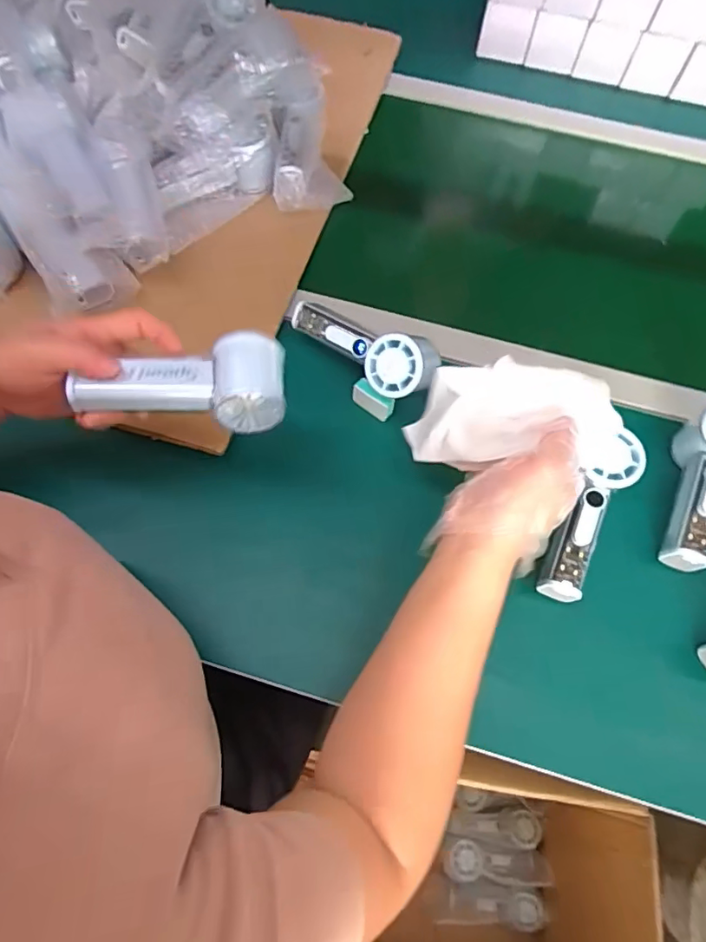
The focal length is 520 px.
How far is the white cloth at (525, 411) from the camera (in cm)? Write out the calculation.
Endpoints: (403, 428), (622, 425)
Actual span ≈ 17.2 cm
Span in pixels = √((622 − 403)² + (428 − 425)²) = 219 px
Depth = focal length × actual span ÷ span in pixels = 520 × 17.2 ÷ 219 = 40.8 cm
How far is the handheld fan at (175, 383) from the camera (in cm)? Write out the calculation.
Endpoints: (64, 383), (283, 383)
Actual span ≈ 16.2 cm
Span in pixels = 283 − 64 = 219 px
Depth = focal length × actual span ÷ span in pixels = 520 × 16.2 ÷ 219 = 38.5 cm
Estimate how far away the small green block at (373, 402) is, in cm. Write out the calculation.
Endpoints: (353, 386), (392, 414)
Actual span ≈ 4.7 cm
Span in pixels = √((392 − 353)² + (414 − 386)²) = 48 px
Depth = focal length × actual span ÷ span in pixels = 520 × 4.7 ÷ 48 = 50.9 cm
